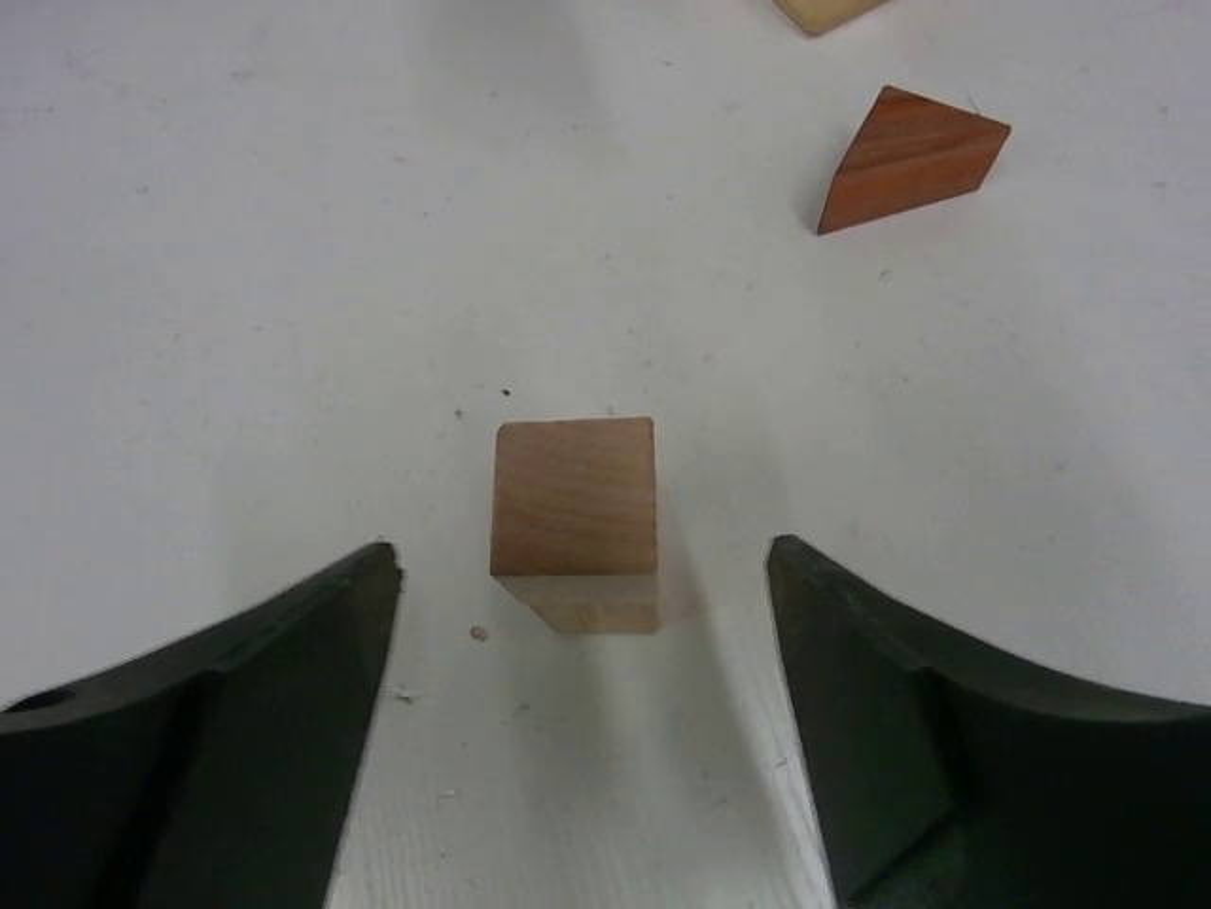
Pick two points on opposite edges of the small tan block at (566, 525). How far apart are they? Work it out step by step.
Actual span ≈ 2.9 cm
Edges: (492, 525), (655, 525)
Apparent span = 655 - 492 = 163 px
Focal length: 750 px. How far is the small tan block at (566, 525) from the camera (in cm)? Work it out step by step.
Distance = focal length * actual span / apparent span = 750 * 2.9 / 163 = 13.3 cm
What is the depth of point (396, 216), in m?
0.272
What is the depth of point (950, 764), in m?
0.070
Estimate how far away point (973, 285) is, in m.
0.244
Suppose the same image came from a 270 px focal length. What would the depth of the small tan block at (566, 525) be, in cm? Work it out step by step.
Distance = focal length * actual span / apparent span = 270 * 2.9 / 163 = 4.8 cm
